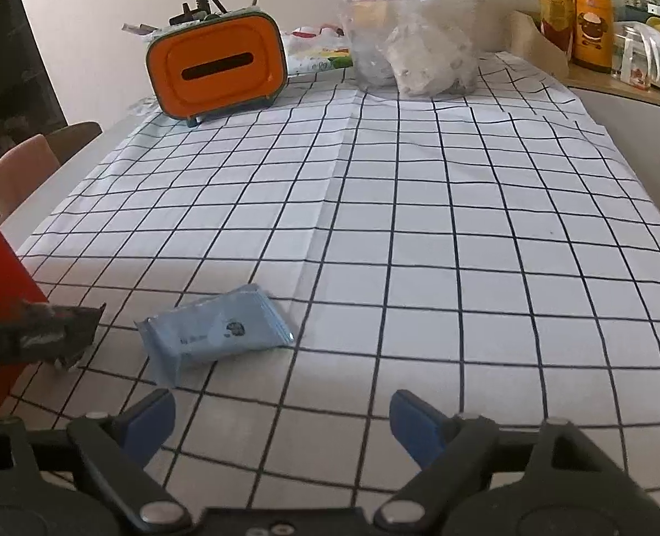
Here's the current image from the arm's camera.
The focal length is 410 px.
How distant is point 543,86 from point 549,386?
A: 21 inches
B: 33 inches
Answer: A
I'm checking: the orange tissue box seen at 215,69 further than 43 inches from the camera?
A: Yes
B: No
Answer: B
point 37,115 vs the pale blue packet seen at 218,334, which is further away
A: point 37,115
B: the pale blue packet seen at 218,334
Answer: A
What is the depth value of point 186,394?
A: 18 inches
B: 81 inches
C: 38 inches
D: 8 inches
Answer: D
please estimate depth for point 227,144
A: 19 inches
B: 29 inches
Answer: A
Is point 543,86 less than 30 inches away from where the picture was taken?
A: Yes
B: No
Answer: A
